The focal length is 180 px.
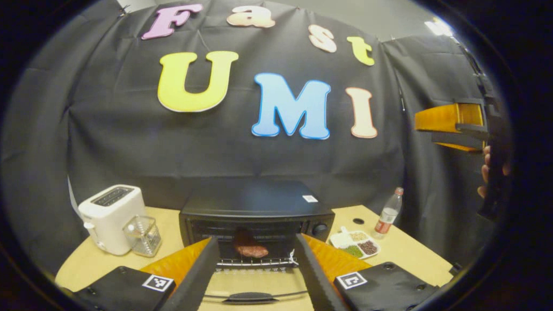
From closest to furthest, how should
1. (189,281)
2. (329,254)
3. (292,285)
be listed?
(189,281)
(329,254)
(292,285)

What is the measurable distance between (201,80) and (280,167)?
540 mm

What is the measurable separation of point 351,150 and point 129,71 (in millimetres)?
1157

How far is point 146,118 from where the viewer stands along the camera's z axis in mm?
523

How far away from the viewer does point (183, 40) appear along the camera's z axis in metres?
0.54

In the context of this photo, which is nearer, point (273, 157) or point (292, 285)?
point (292, 285)

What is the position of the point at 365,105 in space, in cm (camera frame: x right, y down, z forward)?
(50.3, -31.4, 83.0)

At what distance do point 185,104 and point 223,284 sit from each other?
0.69 metres

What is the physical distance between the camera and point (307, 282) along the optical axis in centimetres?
8.4

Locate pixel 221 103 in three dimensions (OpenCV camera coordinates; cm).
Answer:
(-21.2, -23.7, 62.5)

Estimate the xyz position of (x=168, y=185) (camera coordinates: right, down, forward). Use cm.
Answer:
(-43.3, 13.7, 58.3)

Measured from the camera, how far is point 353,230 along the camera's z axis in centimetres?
57.0

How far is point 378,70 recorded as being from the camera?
0.86m

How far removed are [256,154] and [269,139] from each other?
0.288 feet

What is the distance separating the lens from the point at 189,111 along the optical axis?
583 mm

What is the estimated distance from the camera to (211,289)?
253mm

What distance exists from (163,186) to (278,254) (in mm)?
531

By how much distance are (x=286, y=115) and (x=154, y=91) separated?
22.72 inches

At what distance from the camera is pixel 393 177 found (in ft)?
3.07

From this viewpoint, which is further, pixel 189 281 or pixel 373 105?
pixel 373 105

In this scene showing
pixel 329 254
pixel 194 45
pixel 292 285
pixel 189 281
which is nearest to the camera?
pixel 189 281

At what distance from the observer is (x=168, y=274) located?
6.3cm

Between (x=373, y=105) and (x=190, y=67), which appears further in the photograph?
(x=373, y=105)
